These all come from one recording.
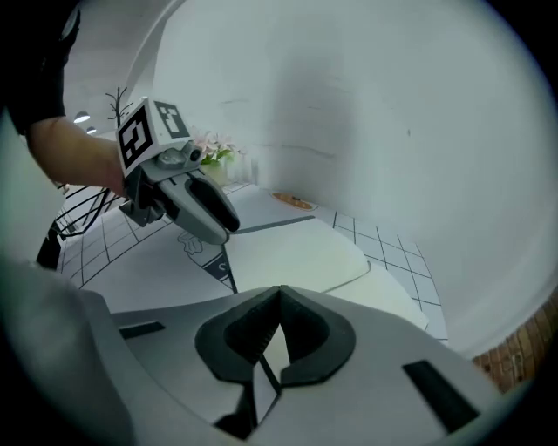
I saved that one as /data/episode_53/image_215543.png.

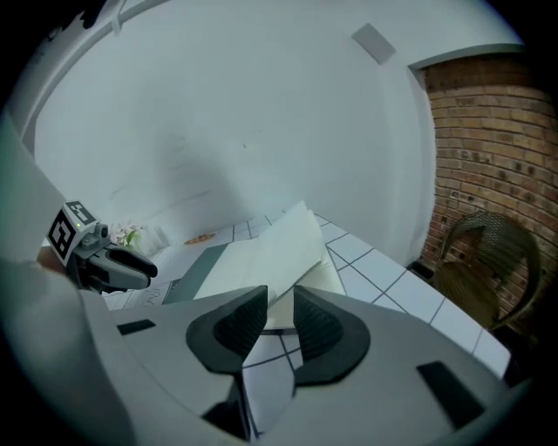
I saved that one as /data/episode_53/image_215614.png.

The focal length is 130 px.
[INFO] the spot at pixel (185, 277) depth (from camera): 24.6 cm.
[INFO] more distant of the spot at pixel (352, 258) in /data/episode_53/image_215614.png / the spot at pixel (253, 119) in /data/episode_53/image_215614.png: The spot at pixel (253, 119) in /data/episode_53/image_215614.png.
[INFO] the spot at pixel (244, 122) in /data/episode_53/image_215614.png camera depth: 38.3 cm.
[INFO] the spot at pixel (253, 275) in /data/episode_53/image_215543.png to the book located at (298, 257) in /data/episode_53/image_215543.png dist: 7.8 cm.
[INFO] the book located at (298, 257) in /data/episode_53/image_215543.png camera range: 21.0 cm.
